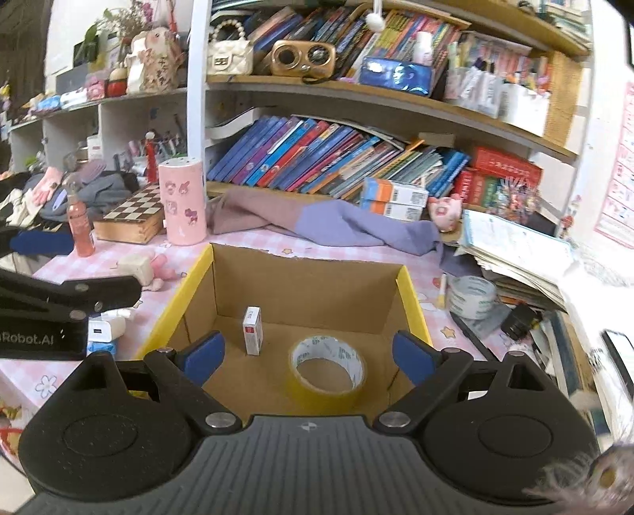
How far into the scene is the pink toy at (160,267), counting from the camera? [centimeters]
The pink toy at (160,267) sits about 46 cm away.

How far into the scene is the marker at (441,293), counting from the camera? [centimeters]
The marker at (441,293) sits about 49 cm away.

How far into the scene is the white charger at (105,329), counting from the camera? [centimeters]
The white charger at (105,329) sits about 30 cm away.

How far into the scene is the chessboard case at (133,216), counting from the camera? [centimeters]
The chessboard case at (133,216) sits about 54 cm away.

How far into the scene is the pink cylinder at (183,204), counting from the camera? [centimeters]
The pink cylinder at (183,204) sits about 51 cm away.

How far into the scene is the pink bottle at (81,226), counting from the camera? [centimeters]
The pink bottle at (81,226) sits about 46 cm away.

